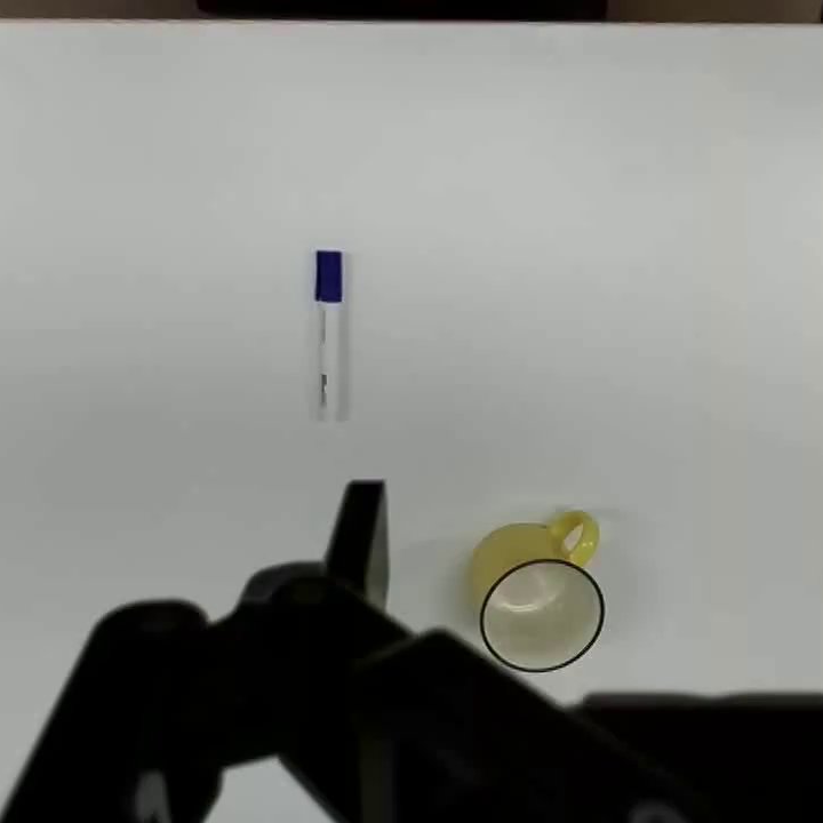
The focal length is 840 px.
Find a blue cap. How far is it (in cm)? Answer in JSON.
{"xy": [330, 258], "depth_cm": 62.0}
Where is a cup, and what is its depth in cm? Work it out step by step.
Location: (533, 586)
Edge pixels: (532, 524), (542, 670)
Apparent span = sqrt((542 - 532)**2 + (670 - 524)**2) = 146 px
Real span ~ 11.6 cm
Distance from the camera = focal length * real span / apparent span = 840 * 11.6 / 146 = 66.7 cm
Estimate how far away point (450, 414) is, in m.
0.671
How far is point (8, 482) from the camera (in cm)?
63.8
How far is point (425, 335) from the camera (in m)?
0.652
